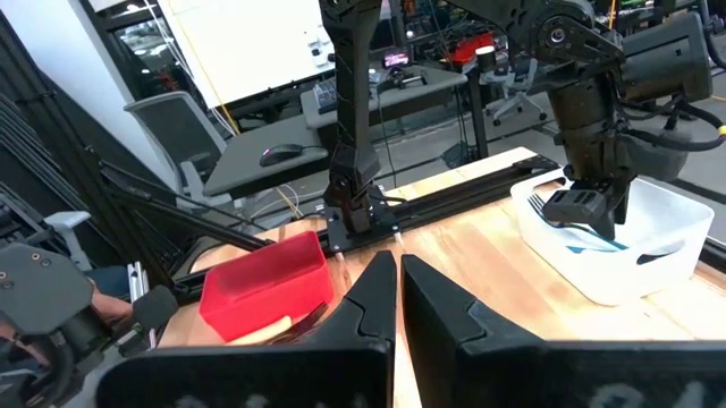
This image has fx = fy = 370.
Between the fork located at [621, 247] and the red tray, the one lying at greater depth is the red tray.
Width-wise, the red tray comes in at 18.4 centimetres.
